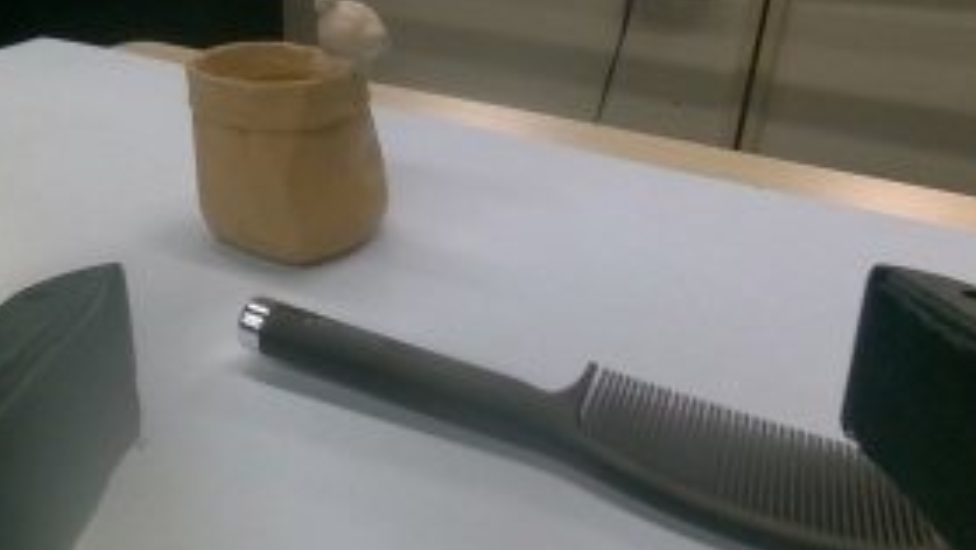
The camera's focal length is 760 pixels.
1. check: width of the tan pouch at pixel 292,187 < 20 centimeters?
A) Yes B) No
A)
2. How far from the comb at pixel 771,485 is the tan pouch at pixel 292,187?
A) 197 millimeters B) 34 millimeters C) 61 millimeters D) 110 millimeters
A)
